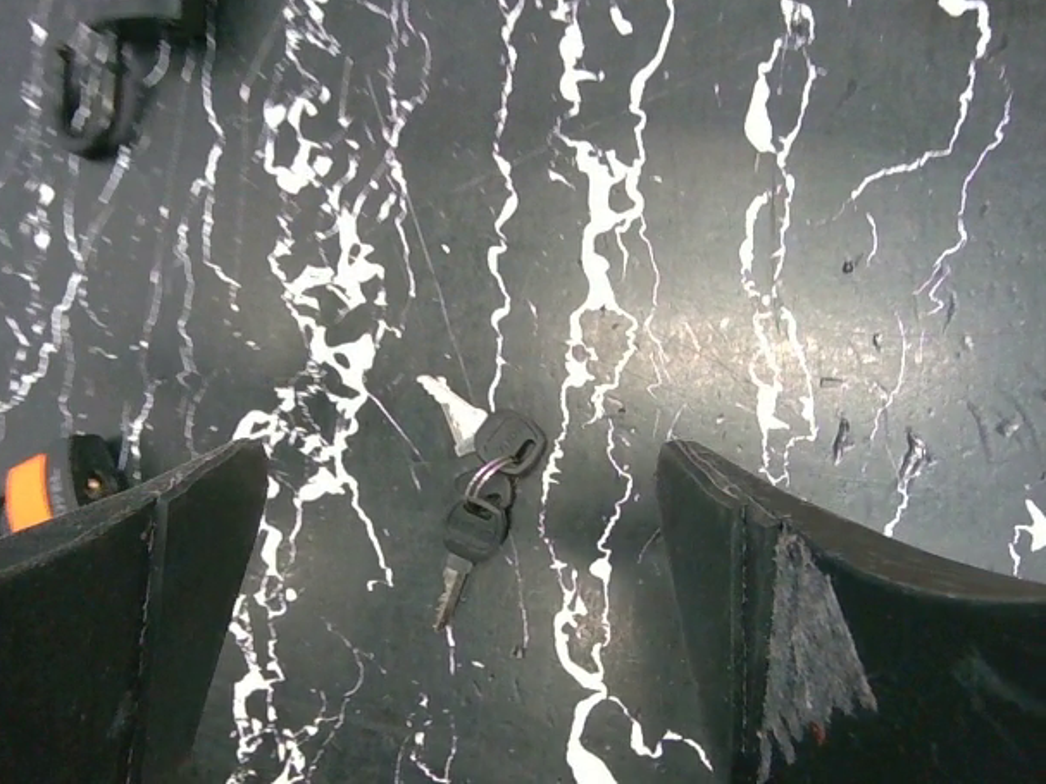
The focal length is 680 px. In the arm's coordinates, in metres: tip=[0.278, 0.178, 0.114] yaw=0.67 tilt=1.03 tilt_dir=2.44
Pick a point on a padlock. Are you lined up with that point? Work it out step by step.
Padlock: at (74, 472)
Spot straight below the gripper: (552, 455)
Gap right in the picture ≈ -0.190 m
Gap up in the picture ≈ -0.006 m
Picture right, in the arm's axes = (cos(yaw), sin(yaw)) = (cos(0.67), sin(0.67)) = (0.784, 0.621)
Picture up, in the arm's axes = (-sin(yaw), cos(yaw)) = (-0.621, 0.784)
Move = gap right × picture right + gap up × picture up = -0.190 × (0.784, 0.621) + (-0.006) × (-0.621, 0.784) = (-0.145, -0.123) m
Goal = tip + move = (0.278, 0.178) + (-0.145, -0.123) = (0.133, 0.055) m
Distance to move = √((-0.145)² + (-0.123)²) = 0.190 m
Lined up (within 0.02 m)? 0.190 ≥ 0.02, so no
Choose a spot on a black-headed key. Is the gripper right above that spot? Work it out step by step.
Black-headed key: at (512, 438)
Spot straight below the gripper: (552, 455)
Gap right in the picture ≈ -0.013 m
Gap up in the picture ≈ 0.006 m
Picture right, in the arm's axes = (cos(yaw), sin(yaw)) = (cos(0.67), sin(0.67)) = (0.784, 0.621)
Picture up, in the arm's axes = (-sin(yaw), cos(yaw)) = (-0.621, 0.784)
Move = gap right × picture right + gap up × picture up = -0.013 × (0.784, 0.621) + 0.006 × (-0.621, 0.784) = (-0.014, -0.003) m
Goal = tip + move = (0.278, 0.178) + (-0.014, -0.003) = (0.264, 0.175) m
Distance to move = √((-0.014)² + (-0.003)²) = 0.014 m
Lined up (within 0.02 m)? 0.014 < 0.02, so yes
